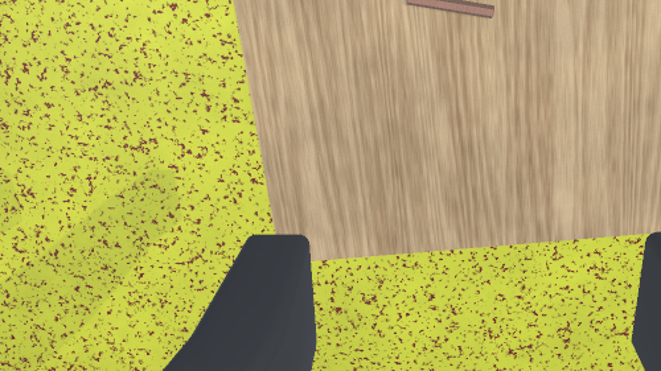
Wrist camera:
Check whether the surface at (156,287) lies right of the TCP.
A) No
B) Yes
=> A) No
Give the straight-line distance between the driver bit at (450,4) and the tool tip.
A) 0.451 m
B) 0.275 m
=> B) 0.275 m
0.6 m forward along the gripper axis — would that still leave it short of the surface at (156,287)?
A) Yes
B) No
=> B) No
